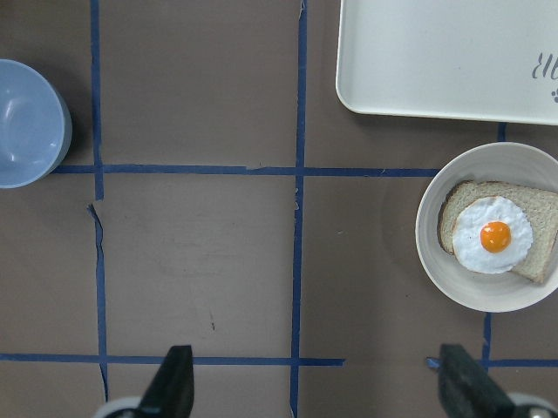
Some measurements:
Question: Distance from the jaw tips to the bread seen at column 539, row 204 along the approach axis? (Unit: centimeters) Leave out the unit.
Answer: 31.6

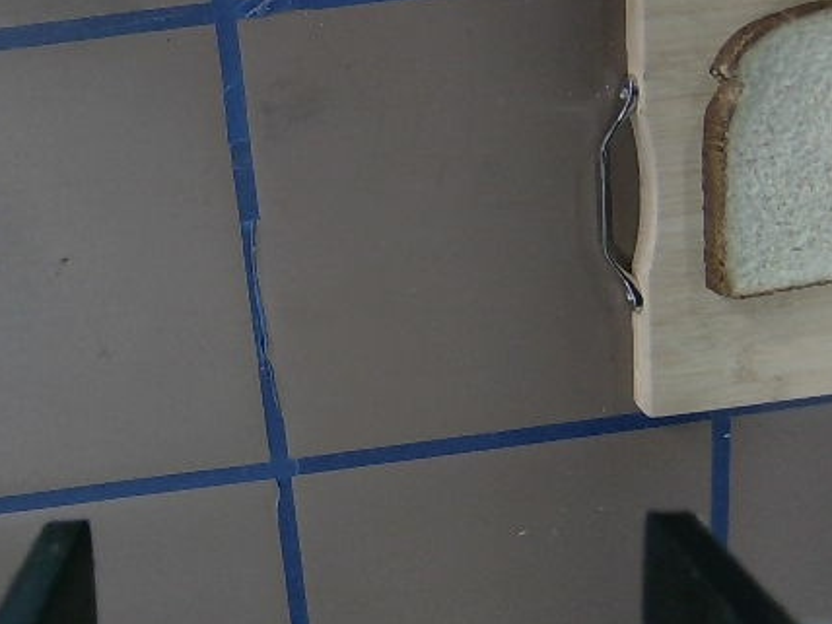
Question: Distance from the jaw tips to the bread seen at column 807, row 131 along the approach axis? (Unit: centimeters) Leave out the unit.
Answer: 26.6

